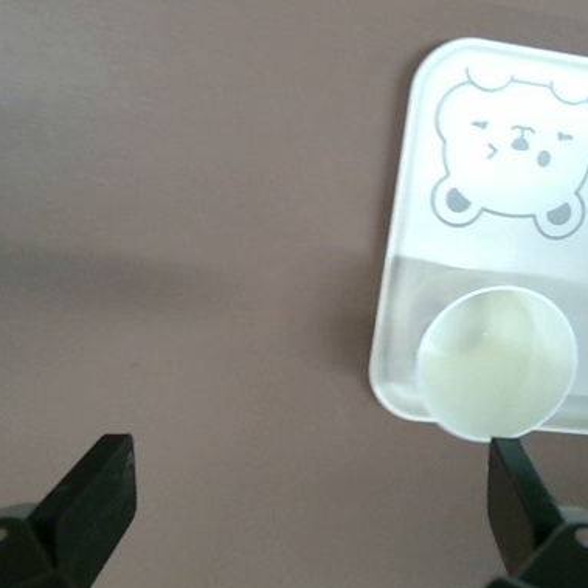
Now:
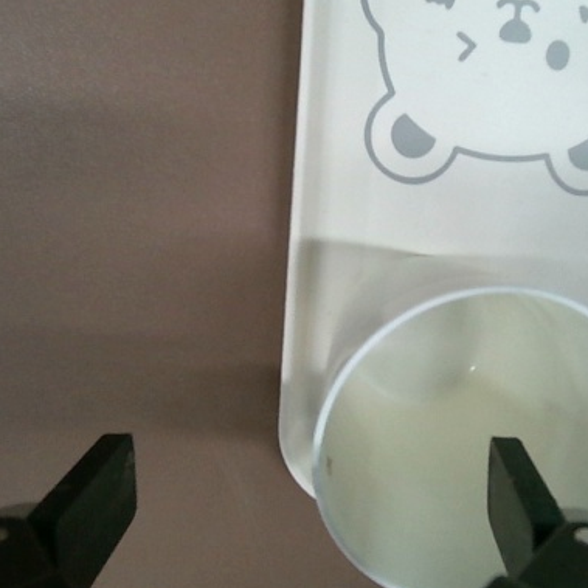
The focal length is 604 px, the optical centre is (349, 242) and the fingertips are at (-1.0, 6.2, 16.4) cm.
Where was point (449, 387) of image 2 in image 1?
[470, 346]
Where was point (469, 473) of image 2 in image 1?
[478, 400]
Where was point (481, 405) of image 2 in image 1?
[489, 357]
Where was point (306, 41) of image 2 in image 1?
[404, 145]
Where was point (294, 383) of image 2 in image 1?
[381, 340]
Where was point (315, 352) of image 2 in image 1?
[395, 322]
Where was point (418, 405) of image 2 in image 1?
[452, 357]
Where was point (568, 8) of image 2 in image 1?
[551, 132]
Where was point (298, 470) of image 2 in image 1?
[379, 391]
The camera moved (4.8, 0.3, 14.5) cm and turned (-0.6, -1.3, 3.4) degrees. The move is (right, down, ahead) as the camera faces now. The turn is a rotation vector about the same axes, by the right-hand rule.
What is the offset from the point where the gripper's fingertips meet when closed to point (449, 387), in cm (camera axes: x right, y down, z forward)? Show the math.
Same point in image 1: (470, 346)
Lens distortion: small
Without the rotation = (470, 346) rotated by (0.6, 1.3, -3.4) degrees = (490, 332)
Parallax in y = 332 - 387 = -55 px
Pixels from centre = 332 - 242 = 90 px
Depth = (focal length * move down - pixels from centre * move ahead) / parallax = (604 * 0.3 - 90 * 14.5) / (-55) = (181.2 - 1305) / (-55) = -1123.8 / (-55) = 20.4 cm
Right of the camera = (x - centre x) * depth / focal length = (449 - 349) * 20.4 / 604 = 3.4 cm
Down from the camera = (y - centre y) * depth / focal length = (387 - 242) * 20.4 / 604 = 4.9 cm
From the fingertips = (right, down, depth) - fingertips = (3.4, 4.9, 20.4) - (-1.0, 6.2, 16.4) = (4.4, -1.3, 4.0) cm
Between the fingers? no
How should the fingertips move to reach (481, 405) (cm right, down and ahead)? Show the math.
Same point in image 1: (489, 357)
Lens distortion: small
Without the rotation = (489, 357) rotated by (0.6, 1.3, -3.4) degrees = (510, 342)
Parallax in y = 342 - 405 = -63 px
Pixels from centre = 342 - 242 = 100 px
Depth = (focal length * move down - pixels from centre * move ahead) / parallax = (604 * 0.3 - 100 * 14.5) / (-63) = (181.2 - 1450) / (-63) = -1268.8 / (-63) = 20.1 cm
Right of the camera = (x - centre x) * depth / focal length = (481 - 349) * 20.1 / 604 = 4.4 cm
Down from the camera = (y - centre y) * depth / focal length = (405 - 242) * 20.1 / 604 = 5.4 cm
From the fingertips = (right, down, depth) - fingertips = (4.4, 5.4, 20.1) - (-1.0, 6.2, 16.4) = (5.4, -0.8, 3.7) cm
Between the fingers? no
